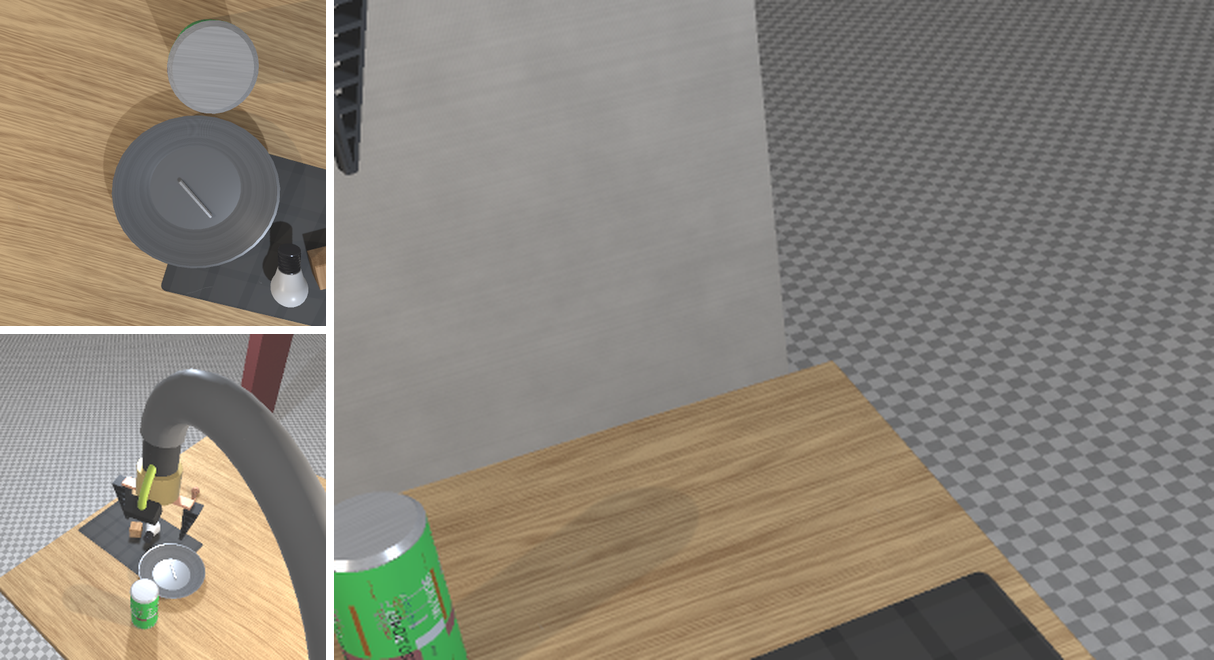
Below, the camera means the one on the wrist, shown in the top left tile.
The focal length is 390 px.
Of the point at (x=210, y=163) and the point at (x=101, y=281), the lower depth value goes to the point at (x=210, y=163).
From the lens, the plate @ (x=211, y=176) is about 43.1 centimetres away.
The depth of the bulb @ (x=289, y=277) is 43.5 centimetres.
